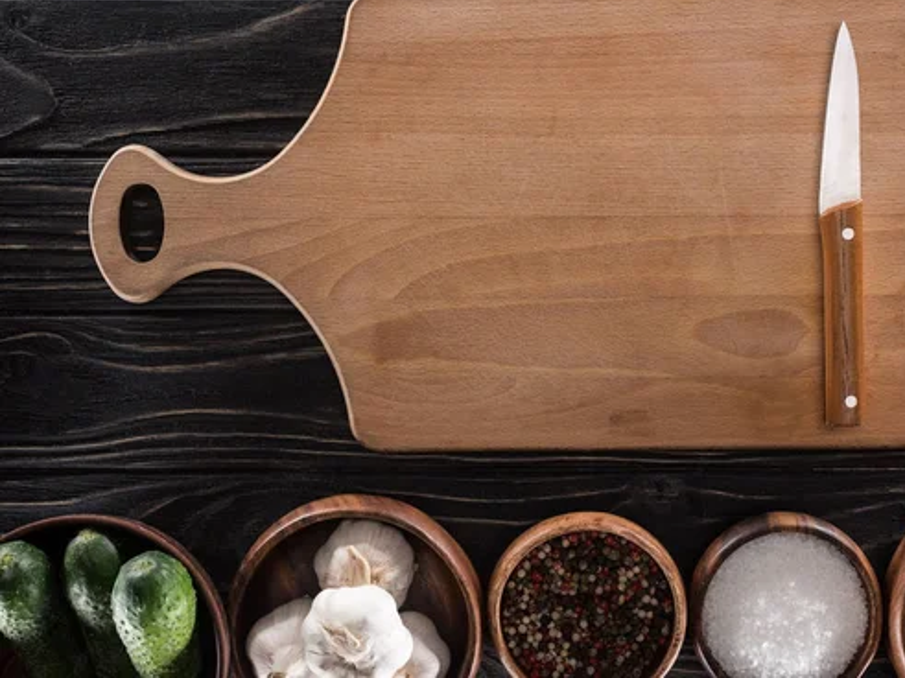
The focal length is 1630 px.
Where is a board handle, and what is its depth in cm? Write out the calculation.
Location: (111, 225)
Opposite edges: (142, 146), (142, 301)
Apparent span = 301 − 146 = 155 px
Actual span ≈ 7.5 cm
Distance = focal length × actual span ÷ apparent span = 1630 × 7.5 ÷ 155 = 78.9 cm
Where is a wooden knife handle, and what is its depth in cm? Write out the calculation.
Location: (843, 314)
Opposite edges: (843, 205), (845, 426)
Apparent span = √((845 − 843)² + (426 − 205)²) = 221 px
Actual span ≈ 10.4 cm
Distance = focal length × actual span ÷ apparent span = 1630 × 10.4 ÷ 221 = 76.7 cm
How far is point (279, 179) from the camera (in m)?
0.779
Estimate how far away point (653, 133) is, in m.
0.771
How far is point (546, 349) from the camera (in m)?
0.780
